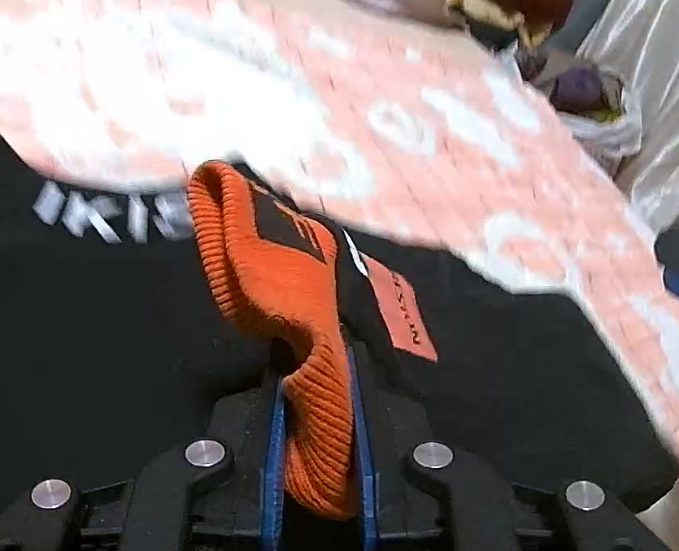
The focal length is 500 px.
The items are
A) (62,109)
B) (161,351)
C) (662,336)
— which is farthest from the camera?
(662,336)

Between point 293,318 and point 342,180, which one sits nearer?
point 293,318

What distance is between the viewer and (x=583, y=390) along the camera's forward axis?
253 millimetres

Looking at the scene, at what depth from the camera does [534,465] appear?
205 mm

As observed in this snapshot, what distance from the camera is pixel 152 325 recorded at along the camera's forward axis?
0.182 meters

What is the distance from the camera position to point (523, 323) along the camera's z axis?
0.891 feet

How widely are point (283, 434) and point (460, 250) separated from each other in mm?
262

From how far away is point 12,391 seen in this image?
139 millimetres

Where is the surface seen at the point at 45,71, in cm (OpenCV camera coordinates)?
(-19.5, -13.2, 27.0)

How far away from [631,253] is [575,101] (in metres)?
1.120

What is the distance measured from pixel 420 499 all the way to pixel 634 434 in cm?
23.8

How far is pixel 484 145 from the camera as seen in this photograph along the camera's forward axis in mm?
476

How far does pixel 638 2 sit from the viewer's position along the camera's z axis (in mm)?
1418

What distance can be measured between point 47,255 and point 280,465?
0.146m

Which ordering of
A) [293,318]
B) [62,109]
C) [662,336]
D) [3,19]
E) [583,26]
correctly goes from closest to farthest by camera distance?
[293,318]
[62,109]
[3,19]
[662,336]
[583,26]

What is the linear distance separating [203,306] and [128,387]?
0.049m

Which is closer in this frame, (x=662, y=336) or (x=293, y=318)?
(x=293, y=318)

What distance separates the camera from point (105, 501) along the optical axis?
7.0cm

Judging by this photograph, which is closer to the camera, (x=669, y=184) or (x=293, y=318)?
(x=293, y=318)

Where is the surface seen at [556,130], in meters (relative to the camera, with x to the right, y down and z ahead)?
(0.310, -0.199, 0.640)

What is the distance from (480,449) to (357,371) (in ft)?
0.395

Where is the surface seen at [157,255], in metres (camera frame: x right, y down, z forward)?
(-0.077, -0.008, 0.203)

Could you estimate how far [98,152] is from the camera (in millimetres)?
247
